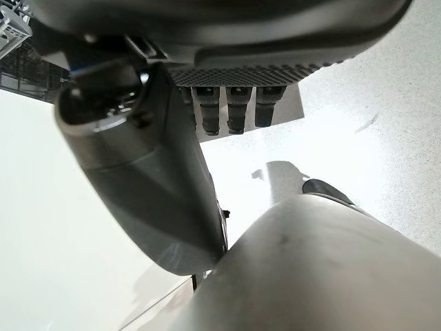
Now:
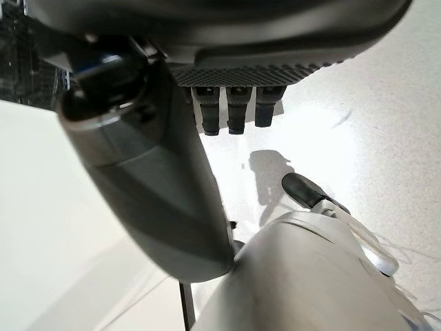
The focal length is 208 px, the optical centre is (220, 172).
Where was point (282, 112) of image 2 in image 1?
[301, 116]
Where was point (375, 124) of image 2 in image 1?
[404, 128]
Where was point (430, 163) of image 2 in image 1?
out of view
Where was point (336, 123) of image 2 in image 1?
[361, 127]
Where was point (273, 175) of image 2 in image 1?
[293, 181]
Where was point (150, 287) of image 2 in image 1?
[164, 292]
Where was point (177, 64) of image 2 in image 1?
on the gripper
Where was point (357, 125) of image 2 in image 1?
[385, 128]
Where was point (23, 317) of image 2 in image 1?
[37, 312]
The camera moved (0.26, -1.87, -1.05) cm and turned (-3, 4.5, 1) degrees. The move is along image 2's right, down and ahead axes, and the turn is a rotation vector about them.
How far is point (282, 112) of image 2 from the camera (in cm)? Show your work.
In image 1: (301, 116)
Lens distortion: small
Corrected for the turn = (301, 116) rotated by (3, -4.5, -1) degrees = (283, 105)
Shift in y = 105 - 112 = -7 px, too small to triangulate
Depth by eye: about 66.4 cm
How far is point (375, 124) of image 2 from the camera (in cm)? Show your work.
In image 1: (404, 128)
Lens distortion: small
Corrected for the turn = (404, 128) rotated by (3, -4.5, -1) degrees = (378, 117)
Shift in y = 117 - 124 = -7 px, too small to triangulate
Depth by eye: about 59.4 cm
